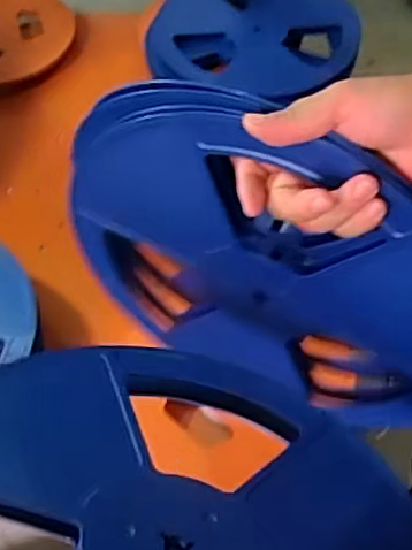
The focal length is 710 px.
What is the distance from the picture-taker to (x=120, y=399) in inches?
17.77

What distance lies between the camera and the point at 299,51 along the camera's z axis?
1082 mm

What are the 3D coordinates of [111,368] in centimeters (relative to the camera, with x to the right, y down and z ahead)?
(-6.2, 6.2, 47.2)

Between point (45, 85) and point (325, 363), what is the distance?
2.388ft

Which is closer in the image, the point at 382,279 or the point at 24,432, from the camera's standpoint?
the point at 24,432

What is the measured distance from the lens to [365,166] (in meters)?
0.400

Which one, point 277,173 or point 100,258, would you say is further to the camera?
point 100,258

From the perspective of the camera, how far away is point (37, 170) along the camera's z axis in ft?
3.254

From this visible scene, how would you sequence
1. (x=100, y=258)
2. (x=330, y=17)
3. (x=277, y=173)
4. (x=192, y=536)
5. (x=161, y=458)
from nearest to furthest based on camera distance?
(x=192, y=536) → (x=277, y=173) → (x=100, y=258) → (x=161, y=458) → (x=330, y=17)

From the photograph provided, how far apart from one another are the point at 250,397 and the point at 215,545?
12.8 centimetres

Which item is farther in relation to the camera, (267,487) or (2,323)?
(2,323)

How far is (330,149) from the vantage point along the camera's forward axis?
0.402 m

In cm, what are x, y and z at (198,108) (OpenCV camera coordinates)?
(-0.4, -9.9, 42.7)

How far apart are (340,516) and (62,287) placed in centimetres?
61.3

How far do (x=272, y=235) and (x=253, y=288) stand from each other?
5.1 cm

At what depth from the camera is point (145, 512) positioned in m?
0.385

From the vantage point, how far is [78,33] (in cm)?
115.7

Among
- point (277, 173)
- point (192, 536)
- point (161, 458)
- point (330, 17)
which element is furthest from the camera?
point (330, 17)

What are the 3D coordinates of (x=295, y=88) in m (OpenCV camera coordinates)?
(0.129, -0.270, 1.033)

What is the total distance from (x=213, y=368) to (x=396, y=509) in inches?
6.08

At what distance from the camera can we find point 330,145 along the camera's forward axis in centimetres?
40.1

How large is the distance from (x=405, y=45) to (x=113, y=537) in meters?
1.729

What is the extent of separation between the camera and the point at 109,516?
0.378 m
